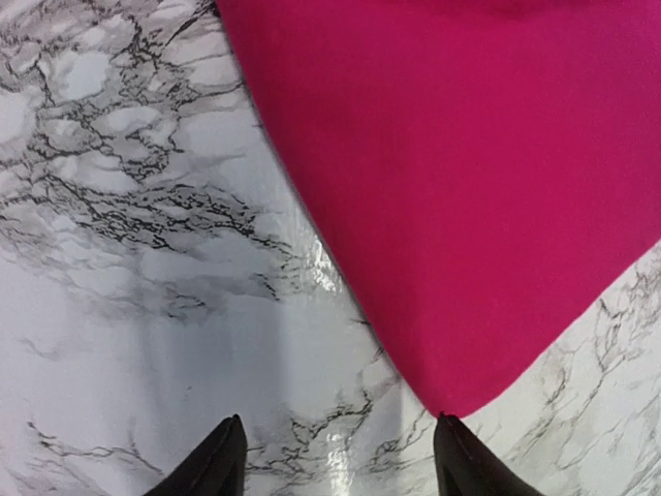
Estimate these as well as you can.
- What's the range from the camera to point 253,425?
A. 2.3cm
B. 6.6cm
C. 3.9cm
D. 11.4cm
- D. 11.4cm
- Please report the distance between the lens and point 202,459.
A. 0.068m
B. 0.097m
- A. 0.068m
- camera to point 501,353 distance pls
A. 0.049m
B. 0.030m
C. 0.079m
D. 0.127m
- D. 0.127m
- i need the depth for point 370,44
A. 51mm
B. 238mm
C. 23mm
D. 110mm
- D. 110mm
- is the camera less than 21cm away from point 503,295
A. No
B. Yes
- B. Yes
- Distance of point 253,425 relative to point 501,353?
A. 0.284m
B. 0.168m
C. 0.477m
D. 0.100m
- D. 0.100m
